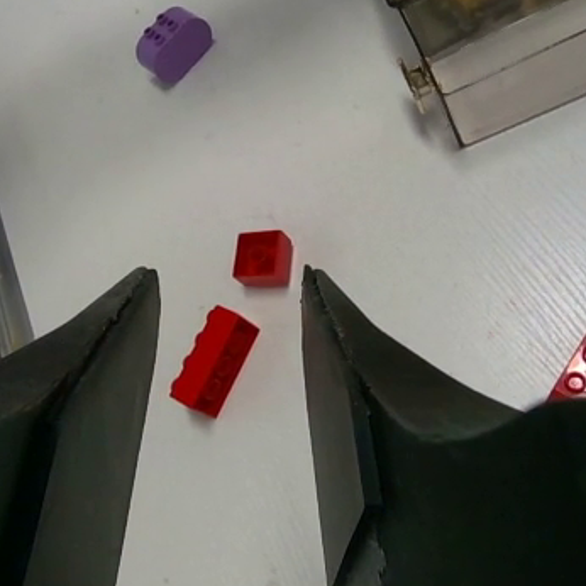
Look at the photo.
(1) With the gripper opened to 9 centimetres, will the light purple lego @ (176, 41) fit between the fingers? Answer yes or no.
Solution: Yes.
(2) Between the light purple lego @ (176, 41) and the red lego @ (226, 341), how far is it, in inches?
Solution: Approximately 11 inches.
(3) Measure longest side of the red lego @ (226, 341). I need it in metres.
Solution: Approximately 0.06 metres.
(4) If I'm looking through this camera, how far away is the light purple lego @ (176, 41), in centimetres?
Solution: Approximately 56 centimetres.
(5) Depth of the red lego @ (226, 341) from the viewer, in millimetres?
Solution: Approximately 412 millimetres.
